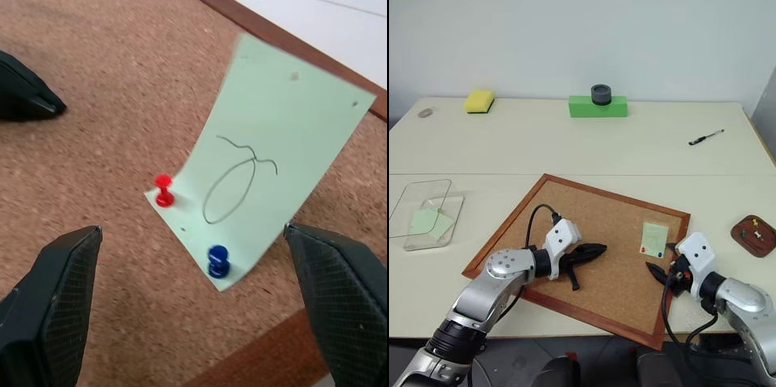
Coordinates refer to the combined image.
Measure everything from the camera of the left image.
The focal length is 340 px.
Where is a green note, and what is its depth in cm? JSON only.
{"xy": [279, 146], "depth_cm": 11.8}
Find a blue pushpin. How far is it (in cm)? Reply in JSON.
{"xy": [218, 259], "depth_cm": 10.9}
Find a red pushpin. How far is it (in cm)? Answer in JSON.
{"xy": [164, 189], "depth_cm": 13.0}
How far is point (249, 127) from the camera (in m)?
0.125
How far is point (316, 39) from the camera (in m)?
0.231
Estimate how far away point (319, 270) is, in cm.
8.6
